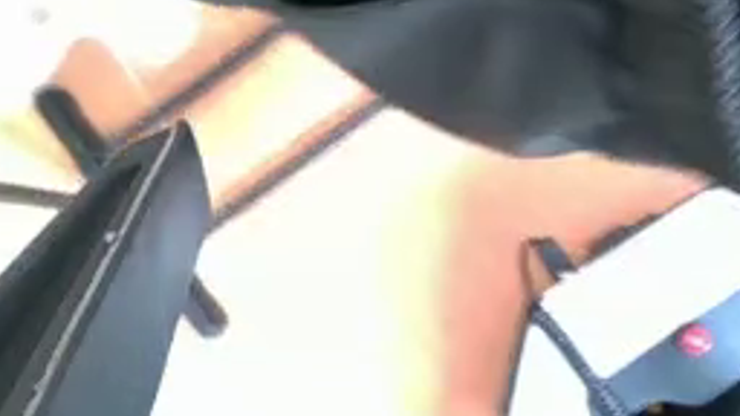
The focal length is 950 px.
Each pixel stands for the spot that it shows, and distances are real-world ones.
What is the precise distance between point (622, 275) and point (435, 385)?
36.5 cm

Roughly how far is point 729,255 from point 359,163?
1.701 feet

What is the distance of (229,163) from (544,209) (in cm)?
42.9

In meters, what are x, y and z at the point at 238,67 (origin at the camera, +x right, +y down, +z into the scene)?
(-0.175, -0.192, 1.321)

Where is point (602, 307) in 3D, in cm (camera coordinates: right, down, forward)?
(24.7, 10.5, 98.3)

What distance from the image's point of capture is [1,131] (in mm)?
1372

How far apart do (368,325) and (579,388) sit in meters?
0.374

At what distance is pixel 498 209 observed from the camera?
126.1cm

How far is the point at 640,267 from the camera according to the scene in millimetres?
983

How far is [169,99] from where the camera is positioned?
4.356 ft

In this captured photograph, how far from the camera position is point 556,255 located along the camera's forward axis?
103.9 centimetres

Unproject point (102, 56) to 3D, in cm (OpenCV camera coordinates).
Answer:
(-36.1, -21.0, 134.9)

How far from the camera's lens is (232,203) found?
4.285ft

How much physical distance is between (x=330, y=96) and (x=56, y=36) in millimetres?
379

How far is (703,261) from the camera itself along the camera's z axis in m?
0.976

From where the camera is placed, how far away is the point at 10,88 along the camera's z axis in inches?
53.73

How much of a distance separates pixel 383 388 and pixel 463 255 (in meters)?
0.206

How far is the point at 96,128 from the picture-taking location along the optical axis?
4.396ft
